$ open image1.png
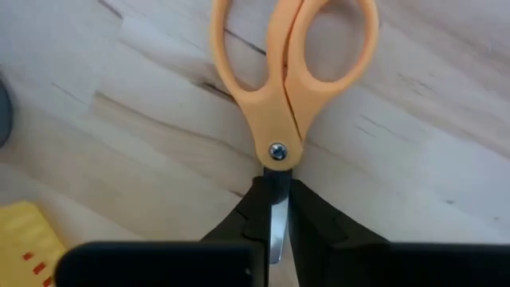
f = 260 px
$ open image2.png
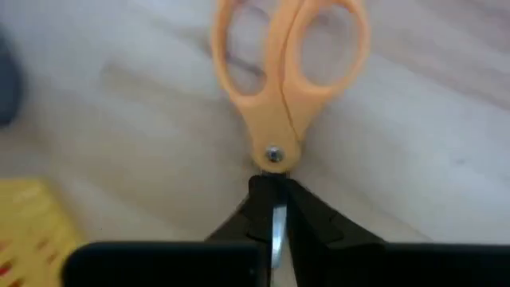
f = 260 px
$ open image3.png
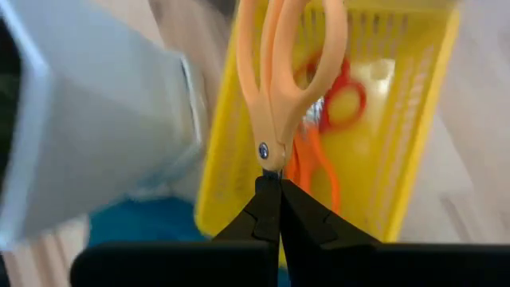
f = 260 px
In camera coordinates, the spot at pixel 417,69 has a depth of 14.0 cm.
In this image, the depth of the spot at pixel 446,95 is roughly 16.9 cm.
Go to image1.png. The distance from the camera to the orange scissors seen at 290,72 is 8.1 cm.
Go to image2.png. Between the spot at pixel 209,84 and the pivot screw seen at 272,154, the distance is 3.9 cm.
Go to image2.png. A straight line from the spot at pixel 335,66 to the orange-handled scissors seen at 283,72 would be 2.2 cm long.
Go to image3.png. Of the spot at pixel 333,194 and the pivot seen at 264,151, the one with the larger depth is the spot at pixel 333,194.
